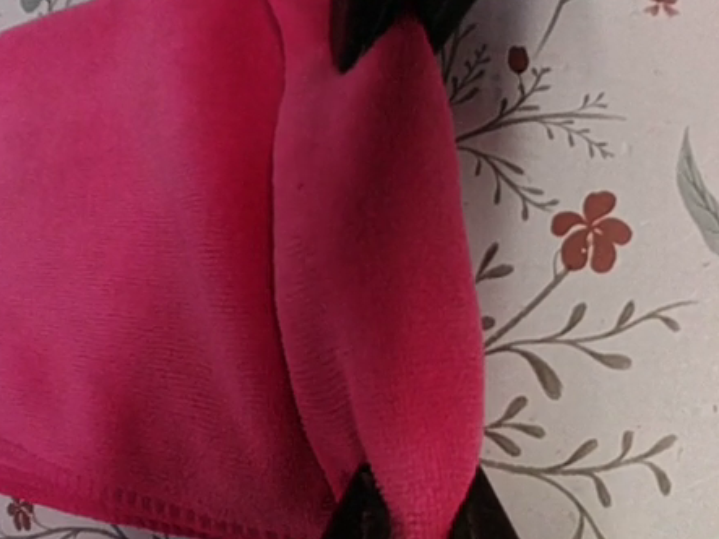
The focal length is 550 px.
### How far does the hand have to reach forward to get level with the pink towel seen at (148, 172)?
2.3 in

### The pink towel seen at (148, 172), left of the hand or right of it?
left

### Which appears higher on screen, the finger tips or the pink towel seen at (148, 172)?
the pink towel seen at (148, 172)

